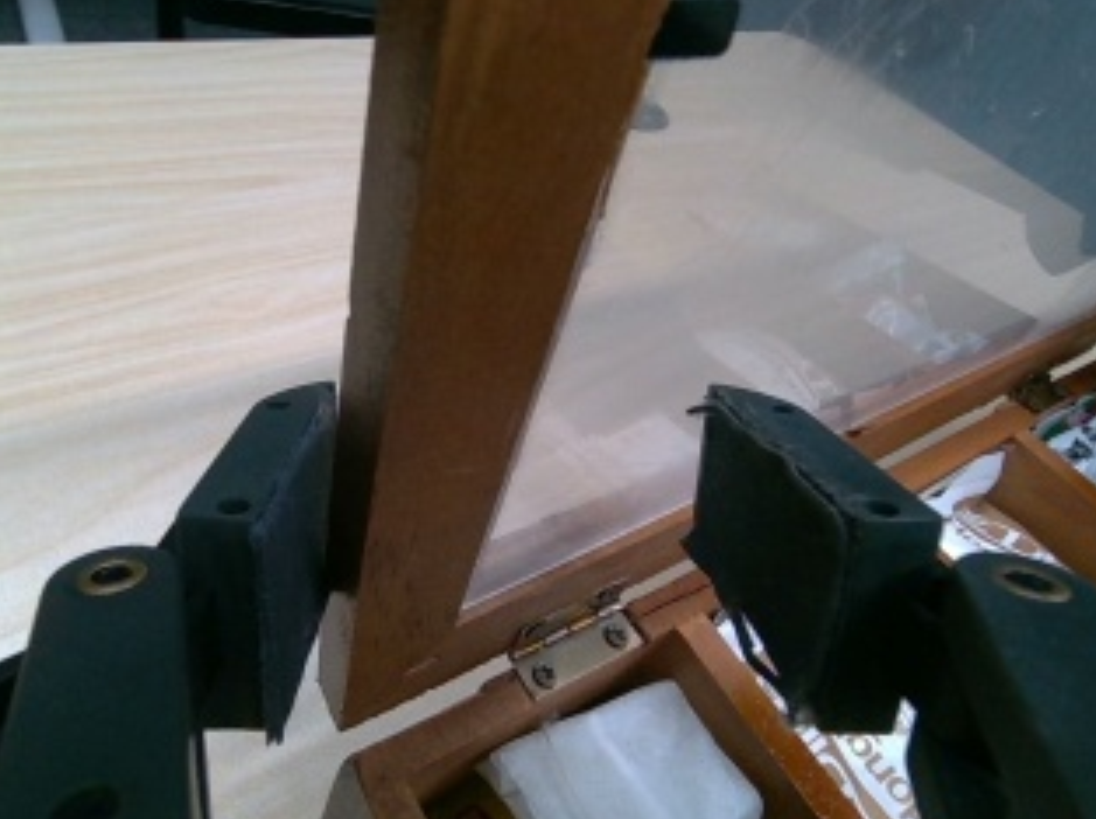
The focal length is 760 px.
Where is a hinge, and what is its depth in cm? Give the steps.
Location: (586, 635)
Edges: (560, 611), (590, 670)
Size in the image = sqrt((590 - 560)^2 + (670 - 611)^2) = 66 px
True size: about 1.1 cm
Distance from the camera = focal length * true size / size in the image = 760 * 1.1 / 66 = 12.7 cm
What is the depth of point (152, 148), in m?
0.284
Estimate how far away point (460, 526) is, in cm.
8.5
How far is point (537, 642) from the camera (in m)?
0.129
